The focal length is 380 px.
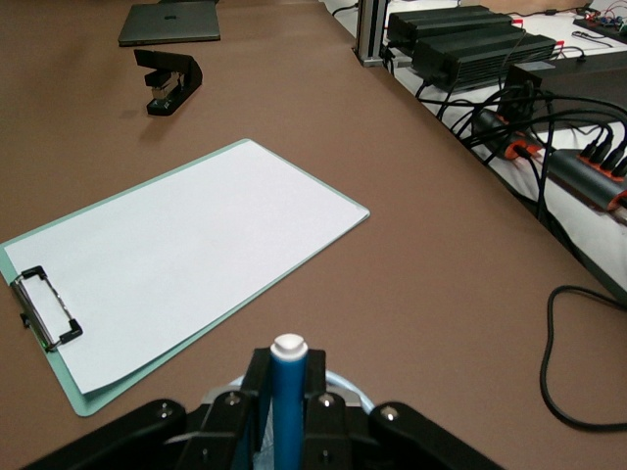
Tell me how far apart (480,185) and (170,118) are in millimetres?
443

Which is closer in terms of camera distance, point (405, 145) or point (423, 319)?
point (423, 319)

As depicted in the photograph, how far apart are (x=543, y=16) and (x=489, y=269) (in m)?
1.072

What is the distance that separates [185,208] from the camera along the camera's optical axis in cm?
41.1

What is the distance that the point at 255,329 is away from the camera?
11.99 inches

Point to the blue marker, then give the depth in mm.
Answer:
(289, 401), 156 mm

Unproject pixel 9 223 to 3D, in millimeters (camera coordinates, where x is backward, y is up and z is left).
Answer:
(-390, 14, 318)

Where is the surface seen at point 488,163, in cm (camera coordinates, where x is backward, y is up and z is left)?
(-50.5, 9.9, -23.1)

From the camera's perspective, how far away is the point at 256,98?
2.031 ft

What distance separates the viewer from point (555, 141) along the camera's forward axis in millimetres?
536

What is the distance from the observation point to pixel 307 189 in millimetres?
439

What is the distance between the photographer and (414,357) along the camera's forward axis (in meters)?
0.289

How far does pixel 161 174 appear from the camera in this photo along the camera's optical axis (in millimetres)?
456

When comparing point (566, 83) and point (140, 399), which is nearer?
point (140, 399)

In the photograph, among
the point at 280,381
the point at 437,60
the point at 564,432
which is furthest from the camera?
the point at 437,60

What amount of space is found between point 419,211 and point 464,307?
0.130 m

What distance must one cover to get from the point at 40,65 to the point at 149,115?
33.4 cm

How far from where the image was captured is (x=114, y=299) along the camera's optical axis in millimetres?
320
